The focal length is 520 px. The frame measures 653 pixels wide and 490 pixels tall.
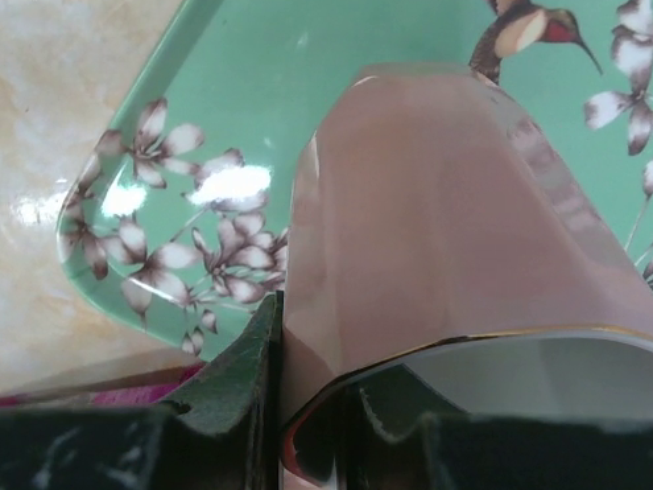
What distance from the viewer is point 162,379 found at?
278 millimetres

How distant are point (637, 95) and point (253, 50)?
0.178 metres

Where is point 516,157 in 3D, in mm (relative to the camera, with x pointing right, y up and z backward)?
(41, 19, -112)

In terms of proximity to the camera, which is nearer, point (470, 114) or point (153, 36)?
point (470, 114)

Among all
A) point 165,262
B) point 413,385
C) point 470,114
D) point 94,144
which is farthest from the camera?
point 165,262

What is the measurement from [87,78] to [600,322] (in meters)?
0.199

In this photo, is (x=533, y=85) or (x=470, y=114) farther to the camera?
(x=533, y=85)

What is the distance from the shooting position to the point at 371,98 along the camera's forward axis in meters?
0.134

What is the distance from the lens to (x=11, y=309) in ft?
0.806

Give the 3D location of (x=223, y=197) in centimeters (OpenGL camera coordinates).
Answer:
(-4.6, 2.1, -23.2)

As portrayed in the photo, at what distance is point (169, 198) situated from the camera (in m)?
0.228

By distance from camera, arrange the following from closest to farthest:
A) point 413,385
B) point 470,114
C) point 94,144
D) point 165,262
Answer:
point 413,385 → point 470,114 → point 94,144 → point 165,262

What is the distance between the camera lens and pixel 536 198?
103mm

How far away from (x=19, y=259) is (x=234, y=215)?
0.100m

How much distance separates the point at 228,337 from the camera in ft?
0.878

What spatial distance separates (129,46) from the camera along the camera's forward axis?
0.653ft

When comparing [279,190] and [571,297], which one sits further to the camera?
[279,190]

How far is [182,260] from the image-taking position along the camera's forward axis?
244 millimetres

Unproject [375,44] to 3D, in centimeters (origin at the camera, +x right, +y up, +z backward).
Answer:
(2.0, 8.2, -21.0)

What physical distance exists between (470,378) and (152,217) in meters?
0.156

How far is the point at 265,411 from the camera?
73mm

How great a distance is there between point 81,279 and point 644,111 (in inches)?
10.64

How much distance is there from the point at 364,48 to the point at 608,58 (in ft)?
0.367
